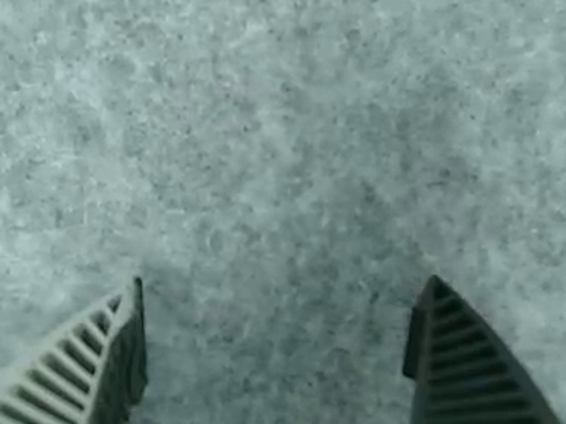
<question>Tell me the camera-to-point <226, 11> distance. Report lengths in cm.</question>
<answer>11.3 cm</answer>
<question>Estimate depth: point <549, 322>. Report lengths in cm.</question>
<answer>13.8 cm</answer>
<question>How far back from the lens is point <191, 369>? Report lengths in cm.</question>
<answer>11.7 cm</answer>
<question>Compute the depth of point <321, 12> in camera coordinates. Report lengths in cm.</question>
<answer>11.8 cm</answer>
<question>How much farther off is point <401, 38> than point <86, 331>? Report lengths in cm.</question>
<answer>2.1 cm</answer>
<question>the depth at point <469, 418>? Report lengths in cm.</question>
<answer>9.5 cm</answer>
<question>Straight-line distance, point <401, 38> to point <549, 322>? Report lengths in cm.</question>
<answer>6.2 cm</answer>
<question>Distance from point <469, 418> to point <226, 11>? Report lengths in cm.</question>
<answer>7.2 cm</answer>
